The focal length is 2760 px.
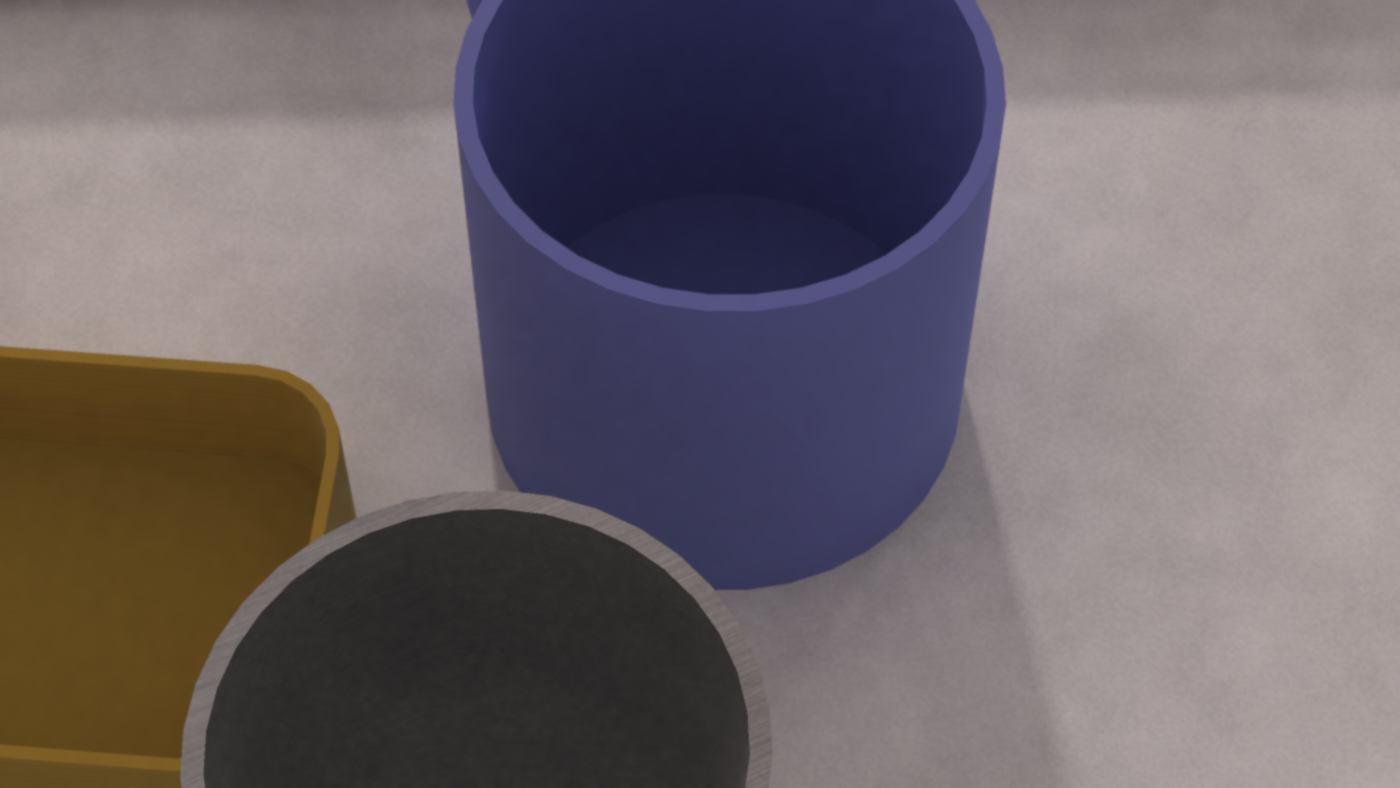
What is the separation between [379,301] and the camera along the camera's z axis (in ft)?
1.68

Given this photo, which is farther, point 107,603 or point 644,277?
point 644,277

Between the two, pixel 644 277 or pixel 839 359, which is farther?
pixel 644 277

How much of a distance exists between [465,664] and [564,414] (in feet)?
0.18

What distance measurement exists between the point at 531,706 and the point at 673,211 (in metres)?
0.13

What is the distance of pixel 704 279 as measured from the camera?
1.676 ft

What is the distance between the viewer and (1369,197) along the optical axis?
52.7cm

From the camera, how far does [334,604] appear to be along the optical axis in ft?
1.28

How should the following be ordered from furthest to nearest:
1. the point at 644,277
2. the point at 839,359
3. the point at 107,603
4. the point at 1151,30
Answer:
the point at 1151,30, the point at 644,277, the point at 107,603, the point at 839,359

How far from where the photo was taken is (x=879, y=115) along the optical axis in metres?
0.48

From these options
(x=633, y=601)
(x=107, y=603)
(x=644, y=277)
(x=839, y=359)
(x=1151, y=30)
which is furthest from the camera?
(x=1151, y=30)

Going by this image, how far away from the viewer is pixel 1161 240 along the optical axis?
521 millimetres

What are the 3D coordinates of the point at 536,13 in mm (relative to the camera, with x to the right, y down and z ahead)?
(-27, -63, 455)

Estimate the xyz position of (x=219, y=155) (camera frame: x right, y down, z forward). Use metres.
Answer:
(-0.092, -0.046, 0.531)

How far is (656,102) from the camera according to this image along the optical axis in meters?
0.50

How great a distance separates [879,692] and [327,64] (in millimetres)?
173

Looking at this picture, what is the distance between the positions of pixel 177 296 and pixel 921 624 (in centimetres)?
15.2

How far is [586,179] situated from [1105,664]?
0.420ft

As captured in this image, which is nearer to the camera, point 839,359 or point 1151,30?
point 839,359

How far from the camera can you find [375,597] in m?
0.39

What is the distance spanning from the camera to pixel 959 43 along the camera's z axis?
1.464 feet

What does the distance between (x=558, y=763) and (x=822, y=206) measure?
0.441 feet

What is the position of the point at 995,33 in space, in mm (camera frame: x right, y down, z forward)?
(59, -72, 549)
